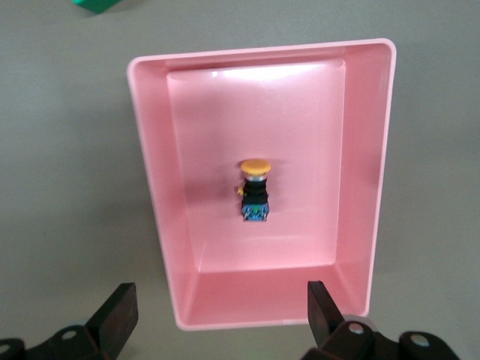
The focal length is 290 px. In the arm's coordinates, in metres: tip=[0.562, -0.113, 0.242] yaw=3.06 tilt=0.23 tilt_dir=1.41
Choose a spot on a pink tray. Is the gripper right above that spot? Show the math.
Pink tray: at (305, 108)
Where the gripper would land: (234, 164)
Offset right in the picture ≈ 0.090 m
Offset up in the picture ≈ 0.075 m
Picture right, in the arm's axes = (cos(yaw), sin(yaw)) = (cos(3.06), sin(3.06)) = (-0.997, 0.082)
Picture up, in the arm's axes = (-sin(yaw), cos(yaw)) = (-0.082, -0.997)
Move = offset right · picture right + offset up · picture up = 0.090 · (-0.997, 0.082) + 0.075 · (-0.082, -0.997) = (-0.096, -0.067) m
Goal = tip + move = (0.562, -0.113) + (-0.096, -0.067) = (0.466, -0.180) m
Length of the move = √((-0.096)² + (-0.067)²) = 0.117 m
Lined up (within 0.02 m)? 0.117 ≥ 0.02, so no
